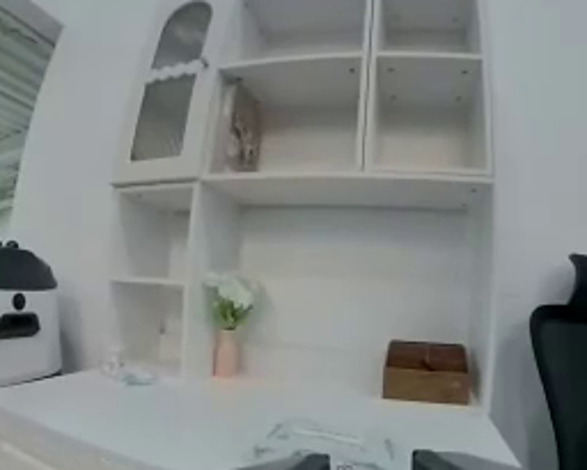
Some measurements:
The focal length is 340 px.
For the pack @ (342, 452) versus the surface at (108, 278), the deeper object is the surface at (108, 278).
